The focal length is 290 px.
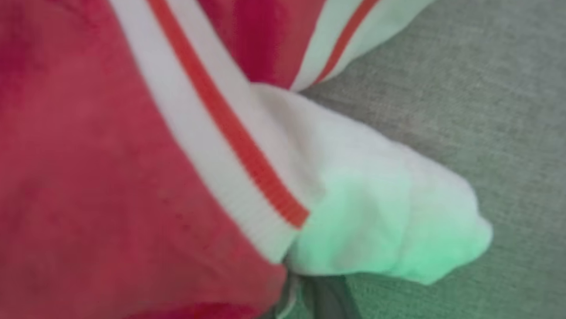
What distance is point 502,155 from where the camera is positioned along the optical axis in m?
0.085

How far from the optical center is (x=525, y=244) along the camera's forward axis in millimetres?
86

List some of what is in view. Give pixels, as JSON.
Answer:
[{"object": "garment", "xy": [59, 168]}]

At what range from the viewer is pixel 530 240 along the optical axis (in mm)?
86

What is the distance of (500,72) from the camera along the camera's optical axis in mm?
84

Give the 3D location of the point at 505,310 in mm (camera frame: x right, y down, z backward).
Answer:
(72, 49, -88)

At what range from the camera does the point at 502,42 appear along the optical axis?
0.273 ft

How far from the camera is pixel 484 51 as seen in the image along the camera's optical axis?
84 millimetres

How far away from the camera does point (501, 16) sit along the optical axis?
0.083 metres

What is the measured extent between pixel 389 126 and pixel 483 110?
0.091 feet

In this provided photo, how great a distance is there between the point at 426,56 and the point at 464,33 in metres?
0.013

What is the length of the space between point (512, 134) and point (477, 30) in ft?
0.106

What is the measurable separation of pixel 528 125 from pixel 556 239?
37 mm

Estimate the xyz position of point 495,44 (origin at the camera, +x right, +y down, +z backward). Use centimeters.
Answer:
(6.2, -3.4, -8.3)

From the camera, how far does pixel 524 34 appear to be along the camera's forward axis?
0.271 feet
